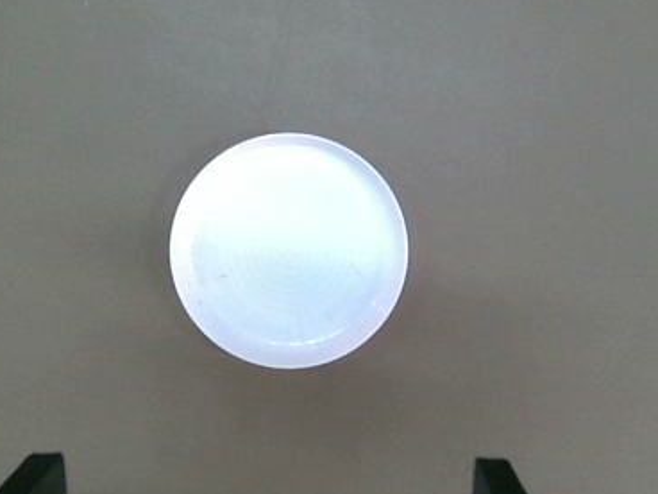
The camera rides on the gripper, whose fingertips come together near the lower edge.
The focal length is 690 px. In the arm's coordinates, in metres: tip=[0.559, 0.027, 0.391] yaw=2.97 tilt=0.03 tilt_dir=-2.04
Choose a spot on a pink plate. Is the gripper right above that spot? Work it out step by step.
Pink plate: at (286, 251)
Spot straight below the gripper: (300, 254)
Offset right in the picture ≈ -0.011 m
Offset up in the picture ≈ 0.003 m
Picture right, in the arm's axes = (cos(yaw), sin(yaw)) = (cos(2.97), sin(2.97)) = (-0.985, 0.171)
Picture up, in the arm's axes = (-sin(yaw), cos(yaw)) = (-0.171, -0.985)
Move = offset right × picture right + offset up × picture up = -0.011 × (-0.985, 0.171) + 0.003 × (-0.171, -0.985) = (0.010, -0.005) m
New position = tip + move = (0.559, 0.027) + (0.010, -0.005) = (0.569, 0.022) m
Distance to move = √(0.010² + (-0.005)²) = 0.011 m
Lined up (within 0.02 m)? 0.011 < 0.02, so yes
